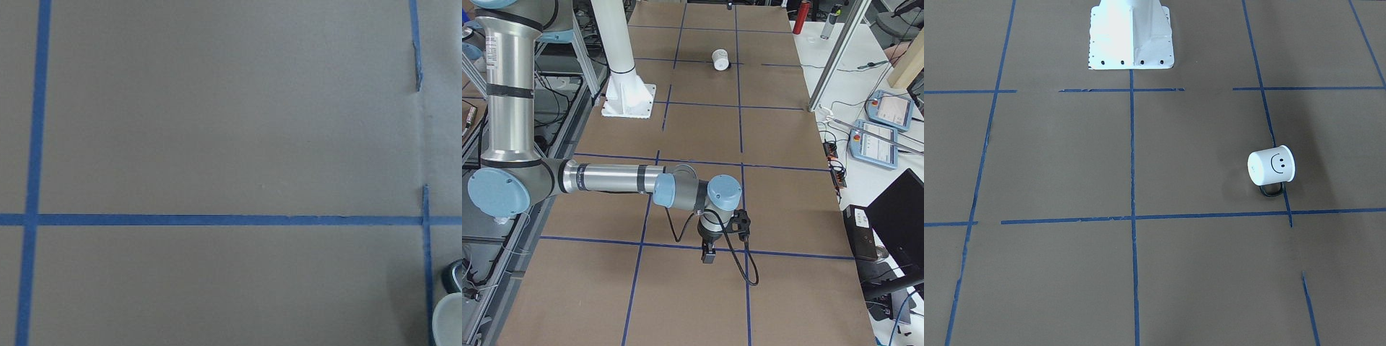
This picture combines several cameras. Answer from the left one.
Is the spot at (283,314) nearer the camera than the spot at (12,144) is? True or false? False
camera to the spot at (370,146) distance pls Estimated at 0.444 metres.
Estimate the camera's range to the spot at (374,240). The spot at (374,240) sits about 0.432 metres away.
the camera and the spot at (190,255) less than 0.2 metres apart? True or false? False
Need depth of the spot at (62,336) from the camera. 0.325 metres or so.
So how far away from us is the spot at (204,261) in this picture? Maybe 0.371 metres.
